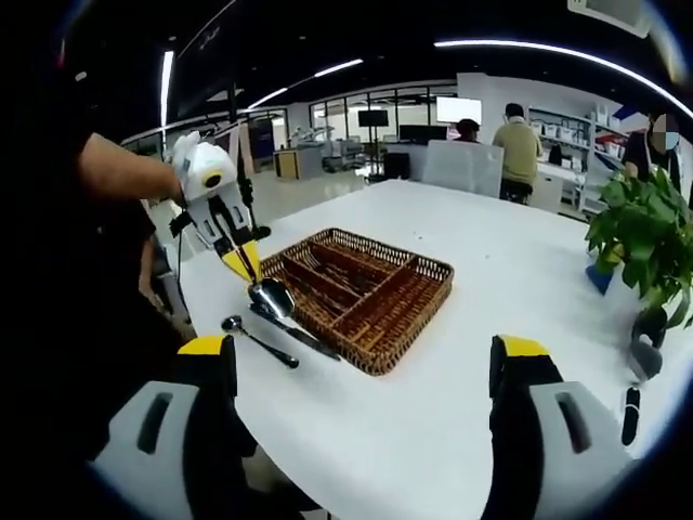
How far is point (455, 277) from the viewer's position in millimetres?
461

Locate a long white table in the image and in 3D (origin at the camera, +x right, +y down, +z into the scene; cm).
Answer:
(433,359), at (11.1, 17.4, 29.3)

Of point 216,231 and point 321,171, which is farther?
point 321,171

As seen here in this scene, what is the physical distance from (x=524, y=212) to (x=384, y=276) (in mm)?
768

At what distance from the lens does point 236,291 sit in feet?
1.517

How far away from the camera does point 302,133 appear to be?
5.310 metres

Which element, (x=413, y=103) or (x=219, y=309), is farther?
(x=413, y=103)

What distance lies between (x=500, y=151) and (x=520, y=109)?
1345 millimetres

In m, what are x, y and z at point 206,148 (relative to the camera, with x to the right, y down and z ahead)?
(-0.180, -0.109, 0.212)

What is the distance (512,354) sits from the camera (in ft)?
0.240

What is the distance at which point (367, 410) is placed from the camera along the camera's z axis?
0.232 meters

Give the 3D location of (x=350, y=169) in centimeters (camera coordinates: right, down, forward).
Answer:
(-20.4, -181.5, 562.1)

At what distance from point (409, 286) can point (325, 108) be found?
21.182ft

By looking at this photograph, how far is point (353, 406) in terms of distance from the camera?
0.237 meters

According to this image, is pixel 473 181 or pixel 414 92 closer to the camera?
pixel 473 181

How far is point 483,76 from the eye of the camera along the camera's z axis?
3469mm

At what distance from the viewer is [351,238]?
1.913 ft

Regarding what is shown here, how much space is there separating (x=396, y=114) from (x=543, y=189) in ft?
13.915
